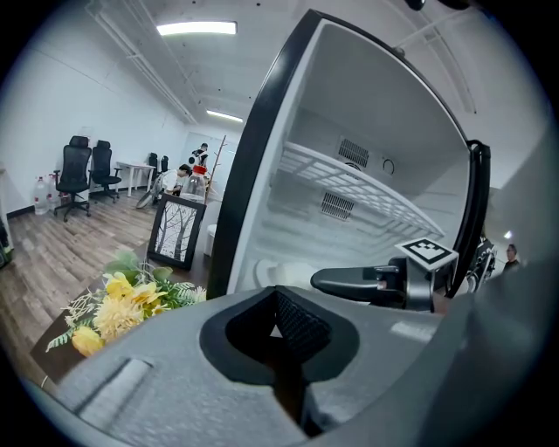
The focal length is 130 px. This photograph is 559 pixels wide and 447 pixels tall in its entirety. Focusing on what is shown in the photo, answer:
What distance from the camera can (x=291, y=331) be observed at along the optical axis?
7.9cm

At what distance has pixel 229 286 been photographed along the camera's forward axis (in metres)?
0.117

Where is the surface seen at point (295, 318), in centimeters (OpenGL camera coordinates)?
(1.2, -6.4, -7.6)

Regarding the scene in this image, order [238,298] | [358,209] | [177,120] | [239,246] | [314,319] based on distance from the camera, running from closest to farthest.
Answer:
1. [314,319]
2. [238,298]
3. [239,246]
4. [358,209]
5. [177,120]

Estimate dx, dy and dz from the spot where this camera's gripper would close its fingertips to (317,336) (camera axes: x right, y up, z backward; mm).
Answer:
(14, -9, 53)

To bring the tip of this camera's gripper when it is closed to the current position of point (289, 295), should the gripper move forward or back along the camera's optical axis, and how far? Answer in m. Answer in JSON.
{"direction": "back", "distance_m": 0.021}

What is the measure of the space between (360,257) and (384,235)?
0.325 feet

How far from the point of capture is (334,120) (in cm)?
26.2

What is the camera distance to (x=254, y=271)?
0.239m

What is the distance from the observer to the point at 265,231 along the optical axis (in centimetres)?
32.1

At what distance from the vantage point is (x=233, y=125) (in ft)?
11.414

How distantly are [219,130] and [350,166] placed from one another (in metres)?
4.665

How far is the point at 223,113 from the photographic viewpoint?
3.260m

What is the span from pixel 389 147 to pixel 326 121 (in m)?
0.186

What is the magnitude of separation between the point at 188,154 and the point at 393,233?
16.340ft

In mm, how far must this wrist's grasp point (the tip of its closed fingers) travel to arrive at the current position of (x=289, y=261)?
238

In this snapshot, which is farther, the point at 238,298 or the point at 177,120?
the point at 177,120

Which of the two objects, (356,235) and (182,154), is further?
(182,154)

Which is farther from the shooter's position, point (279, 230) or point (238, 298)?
point (279, 230)

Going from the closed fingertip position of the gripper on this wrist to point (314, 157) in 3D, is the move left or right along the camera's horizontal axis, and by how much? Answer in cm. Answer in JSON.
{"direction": "right", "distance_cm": 2.7}

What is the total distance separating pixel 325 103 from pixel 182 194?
1.252 feet

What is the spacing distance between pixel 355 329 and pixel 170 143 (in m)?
4.990

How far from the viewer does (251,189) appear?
0.098 metres

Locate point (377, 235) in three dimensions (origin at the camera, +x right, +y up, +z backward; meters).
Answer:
(0.299, -0.039, -0.341)

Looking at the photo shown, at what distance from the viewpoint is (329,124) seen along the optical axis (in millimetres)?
271

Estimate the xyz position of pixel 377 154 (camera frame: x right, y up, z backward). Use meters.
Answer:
(0.276, 0.189, -0.290)

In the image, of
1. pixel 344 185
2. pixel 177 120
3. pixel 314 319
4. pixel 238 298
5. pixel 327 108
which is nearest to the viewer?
pixel 314 319
